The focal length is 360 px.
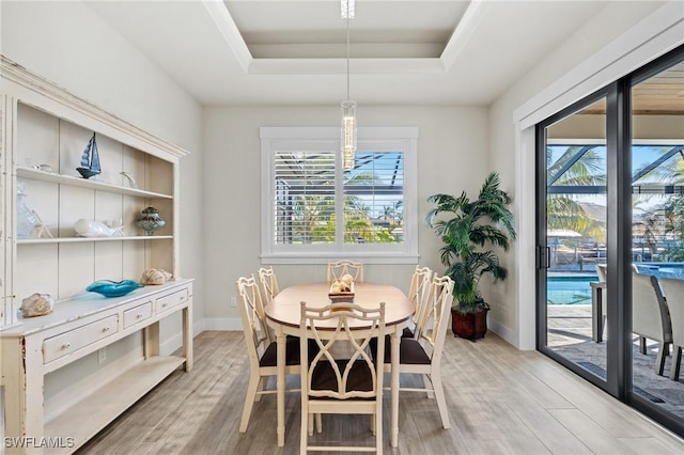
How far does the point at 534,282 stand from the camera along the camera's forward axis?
147 inches

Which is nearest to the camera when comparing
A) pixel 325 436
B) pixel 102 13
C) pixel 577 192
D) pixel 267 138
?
pixel 325 436

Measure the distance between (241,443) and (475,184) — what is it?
3852 mm

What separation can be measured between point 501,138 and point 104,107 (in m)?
4.02

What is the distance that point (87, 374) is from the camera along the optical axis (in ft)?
8.41

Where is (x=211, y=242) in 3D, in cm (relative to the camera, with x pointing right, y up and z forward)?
(-168, -20, 458)

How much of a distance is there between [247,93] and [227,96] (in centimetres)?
30

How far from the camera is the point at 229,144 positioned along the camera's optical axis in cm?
459

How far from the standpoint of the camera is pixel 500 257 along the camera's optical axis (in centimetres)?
423

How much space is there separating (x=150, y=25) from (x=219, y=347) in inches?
122

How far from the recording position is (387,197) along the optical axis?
4.57 metres

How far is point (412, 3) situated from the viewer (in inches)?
125

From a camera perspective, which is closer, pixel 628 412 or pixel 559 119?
pixel 628 412

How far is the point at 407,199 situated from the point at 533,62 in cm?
195

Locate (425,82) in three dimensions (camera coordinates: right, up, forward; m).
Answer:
(0.91, 1.57, 3.87)

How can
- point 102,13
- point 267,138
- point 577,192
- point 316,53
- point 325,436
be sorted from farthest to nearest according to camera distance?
point 267,138 → point 316,53 → point 577,192 → point 102,13 → point 325,436

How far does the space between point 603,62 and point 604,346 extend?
7.17ft

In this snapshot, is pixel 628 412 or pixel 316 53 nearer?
pixel 628 412

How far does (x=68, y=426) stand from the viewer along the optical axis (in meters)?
2.10

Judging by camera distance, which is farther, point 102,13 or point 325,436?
point 102,13

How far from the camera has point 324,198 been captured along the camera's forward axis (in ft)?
15.0

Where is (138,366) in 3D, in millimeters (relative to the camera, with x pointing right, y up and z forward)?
(-1722, -1180, 3020)

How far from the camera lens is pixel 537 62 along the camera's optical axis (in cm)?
343
